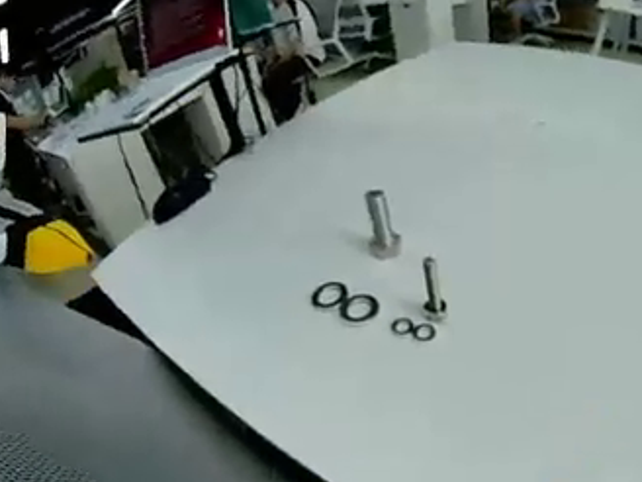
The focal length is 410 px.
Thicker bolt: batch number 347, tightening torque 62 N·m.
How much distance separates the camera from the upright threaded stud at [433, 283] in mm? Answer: Maybe 318mm.
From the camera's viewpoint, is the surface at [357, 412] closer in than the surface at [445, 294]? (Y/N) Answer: Y.
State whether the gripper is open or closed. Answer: Can't tell; no gripper jaws are visible.
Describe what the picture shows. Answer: Two metal bolts and four rings sit on a white table, with desks, a screen and people in the background of a room.
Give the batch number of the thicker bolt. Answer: The batch number of the thicker bolt is 347.
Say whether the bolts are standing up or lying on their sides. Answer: The bolts are standing upright on their heads.
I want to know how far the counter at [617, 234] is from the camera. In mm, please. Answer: 341mm, roughly.
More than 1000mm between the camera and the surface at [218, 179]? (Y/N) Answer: N.
